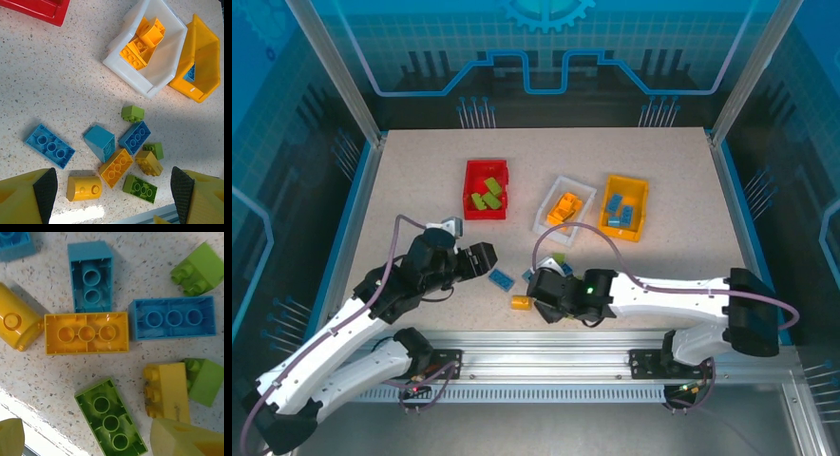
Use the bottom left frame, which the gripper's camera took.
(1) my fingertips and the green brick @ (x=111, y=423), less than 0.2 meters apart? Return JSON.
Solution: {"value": true}
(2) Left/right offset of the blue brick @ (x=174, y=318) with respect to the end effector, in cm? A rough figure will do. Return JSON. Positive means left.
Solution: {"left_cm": -7}
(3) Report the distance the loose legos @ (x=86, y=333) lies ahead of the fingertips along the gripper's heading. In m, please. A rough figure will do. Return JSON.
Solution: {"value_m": 0.09}
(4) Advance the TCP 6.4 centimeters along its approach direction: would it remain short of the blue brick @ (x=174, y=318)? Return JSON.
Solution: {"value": true}
